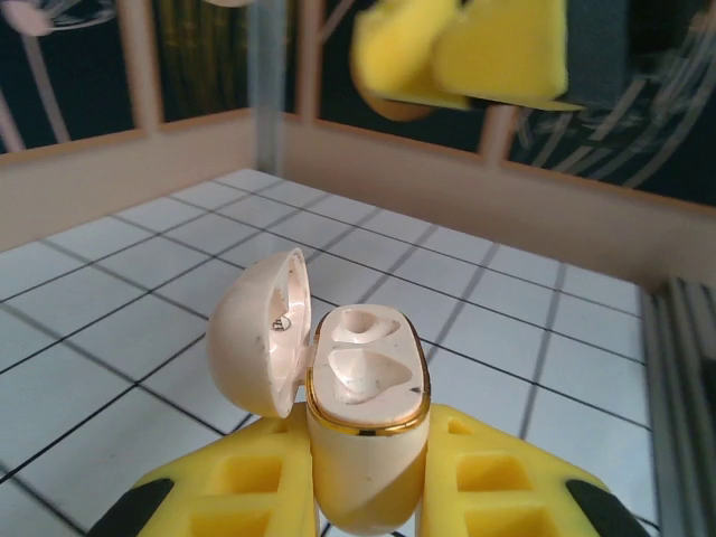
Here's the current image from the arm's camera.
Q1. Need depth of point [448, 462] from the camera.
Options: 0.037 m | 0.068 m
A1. 0.068 m

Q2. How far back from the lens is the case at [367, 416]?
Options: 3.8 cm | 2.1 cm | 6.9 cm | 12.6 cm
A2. 6.9 cm

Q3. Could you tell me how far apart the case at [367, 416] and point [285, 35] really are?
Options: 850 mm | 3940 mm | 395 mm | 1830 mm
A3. 850 mm

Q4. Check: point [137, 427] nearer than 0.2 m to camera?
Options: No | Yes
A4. No

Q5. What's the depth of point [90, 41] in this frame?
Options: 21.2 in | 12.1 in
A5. 21.2 in

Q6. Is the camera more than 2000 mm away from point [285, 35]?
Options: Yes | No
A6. No

